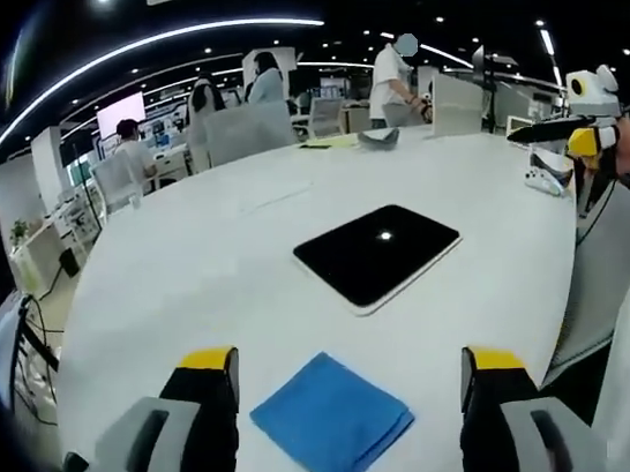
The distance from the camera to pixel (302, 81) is 3.6 meters.
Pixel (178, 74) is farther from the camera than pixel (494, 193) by 3.9 meters.
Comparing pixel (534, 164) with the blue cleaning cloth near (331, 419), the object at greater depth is pixel (534, 164).
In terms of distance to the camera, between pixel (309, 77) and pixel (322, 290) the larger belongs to pixel (309, 77).
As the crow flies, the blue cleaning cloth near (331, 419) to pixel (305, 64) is 6.5 meters.
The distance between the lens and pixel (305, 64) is 4.9 meters.
